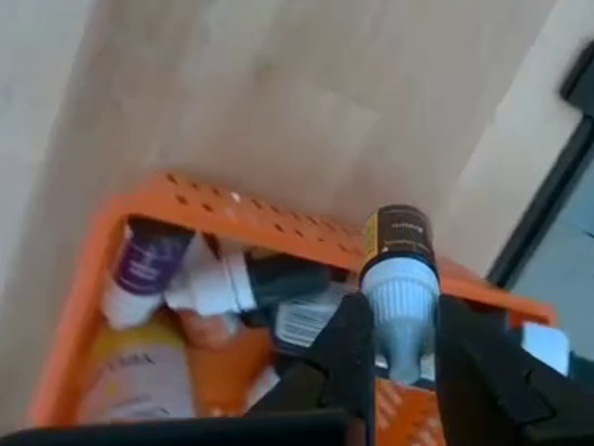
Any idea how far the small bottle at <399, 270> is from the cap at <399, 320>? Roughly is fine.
Taking depth into account, the small bottle at <399, 270> and the cap at <399, 320> are 1 cm apart.
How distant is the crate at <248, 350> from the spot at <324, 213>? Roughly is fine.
Measured point to point, the spot at <324, 213> and the crate at <248, 350> are 6 cm apart.
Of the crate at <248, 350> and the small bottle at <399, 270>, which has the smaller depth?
Between the crate at <248, 350> and the small bottle at <399, 270>, the one more in the foreground is the small bottle.
